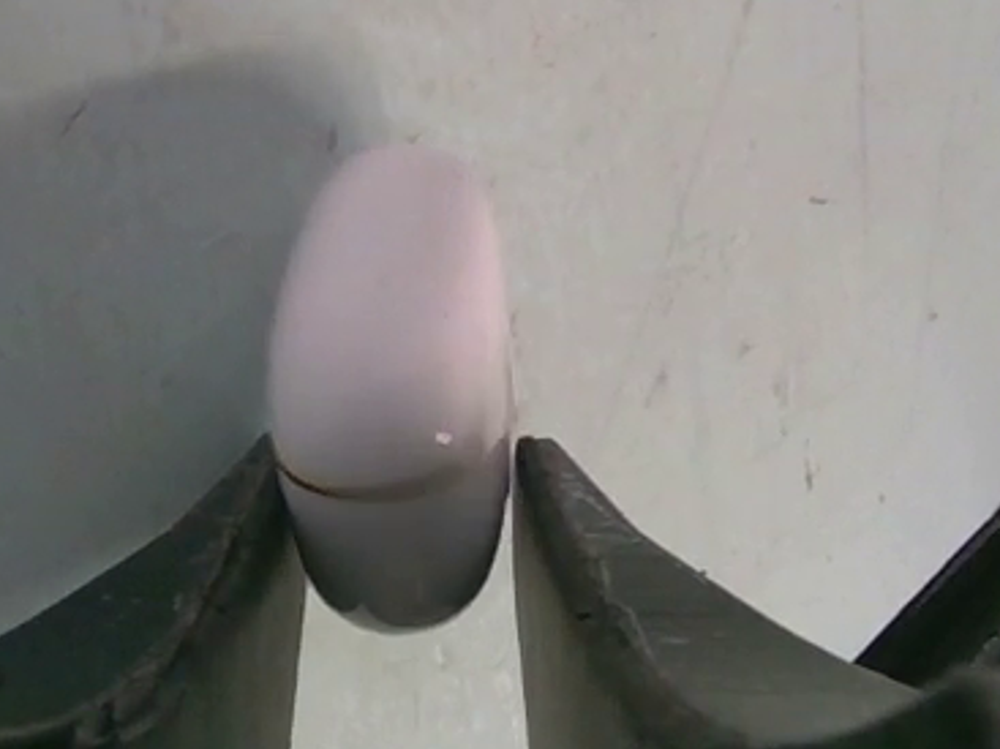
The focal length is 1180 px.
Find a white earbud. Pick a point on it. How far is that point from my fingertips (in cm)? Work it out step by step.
Where the fingertips would meet: pixel (391, 461), depth ≈ 14.9 cm
White earbud: pixel (391, 388), depth ≈ 11.4 cm
Forward = object depth - fingertip depth = 11.4 - 14.9 = -3.5 cm
Right of the fingertips ≈ 0.0 cm
Down from the fingertips ≈ -1.1 cm
Straight-line distance = √(forward² + right² + down²) = √((-3.5)² + 0.0² + (-1.1)²) = 3.7 cm
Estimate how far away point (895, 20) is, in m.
0.24
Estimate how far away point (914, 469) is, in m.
0.28
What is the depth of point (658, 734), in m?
0.07
